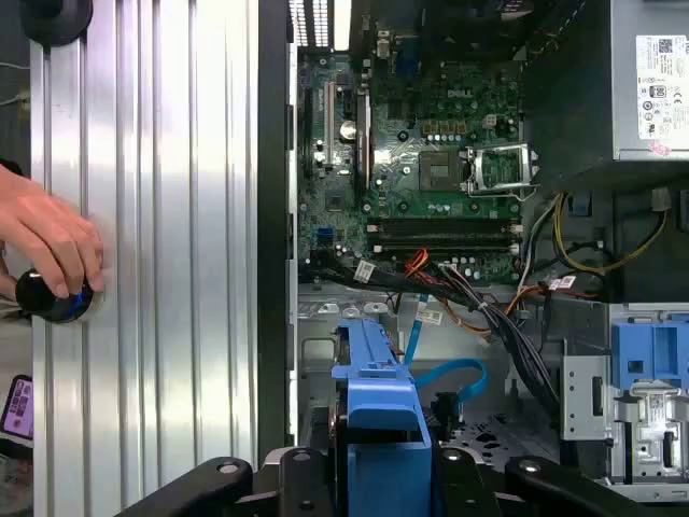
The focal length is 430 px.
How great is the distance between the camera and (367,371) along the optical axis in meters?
0.134

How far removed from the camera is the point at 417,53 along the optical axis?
1.419 ft

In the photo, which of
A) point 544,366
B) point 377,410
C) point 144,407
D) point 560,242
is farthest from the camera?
point 144,407

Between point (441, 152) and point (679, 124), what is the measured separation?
0.201 meters

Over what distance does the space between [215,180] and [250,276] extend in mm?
112

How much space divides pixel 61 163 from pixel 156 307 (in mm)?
190

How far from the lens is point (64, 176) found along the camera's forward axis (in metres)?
0.465

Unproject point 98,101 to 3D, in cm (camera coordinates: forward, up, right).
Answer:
(46.7, 17.8, -26.9)

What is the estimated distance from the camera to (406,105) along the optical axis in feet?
1.493

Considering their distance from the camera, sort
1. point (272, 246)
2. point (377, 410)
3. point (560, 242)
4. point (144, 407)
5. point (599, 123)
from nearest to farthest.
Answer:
point (377, 410) < point (272, 246) < point (599, 123) < point (560, 242) < point (144, 407)

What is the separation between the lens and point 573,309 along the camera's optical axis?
13.92 inches

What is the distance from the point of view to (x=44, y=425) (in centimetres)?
46.0

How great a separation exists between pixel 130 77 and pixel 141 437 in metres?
0.397

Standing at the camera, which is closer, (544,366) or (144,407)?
(544,366)

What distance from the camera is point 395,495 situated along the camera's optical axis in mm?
107

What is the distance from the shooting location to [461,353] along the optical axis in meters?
0.466

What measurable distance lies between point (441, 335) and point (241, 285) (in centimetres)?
22.5

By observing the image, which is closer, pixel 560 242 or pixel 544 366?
pixel 544 366

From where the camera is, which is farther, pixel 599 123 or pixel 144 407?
pixel 144 407

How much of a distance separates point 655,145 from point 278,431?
34.4cm

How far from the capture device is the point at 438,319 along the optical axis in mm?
407

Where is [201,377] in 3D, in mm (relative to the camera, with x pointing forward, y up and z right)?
(465, -125, -153)

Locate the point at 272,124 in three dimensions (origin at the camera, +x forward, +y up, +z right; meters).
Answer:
(0.292, 0.095, -0.047)
